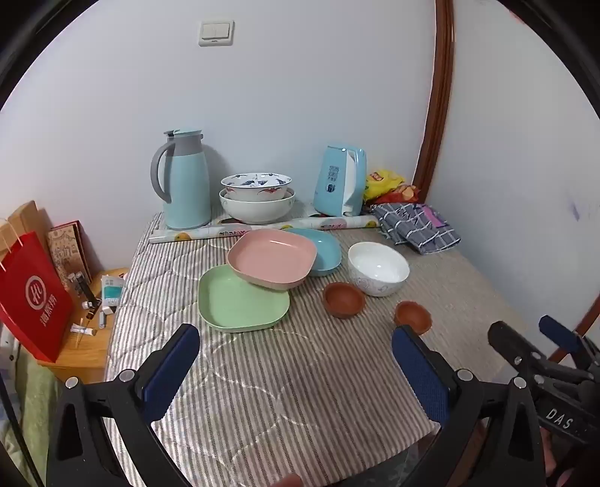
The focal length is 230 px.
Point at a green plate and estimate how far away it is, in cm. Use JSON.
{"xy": [232, 305], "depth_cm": 36.0}
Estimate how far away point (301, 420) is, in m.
0.229
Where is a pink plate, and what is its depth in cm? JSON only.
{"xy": [267, 257], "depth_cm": 41.8}
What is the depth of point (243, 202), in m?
0.485
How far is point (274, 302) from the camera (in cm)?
36.8
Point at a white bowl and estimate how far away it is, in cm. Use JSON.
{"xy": [380, 271], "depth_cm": 44.7}
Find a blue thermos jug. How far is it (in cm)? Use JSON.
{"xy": [186, 191], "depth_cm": 47.3}
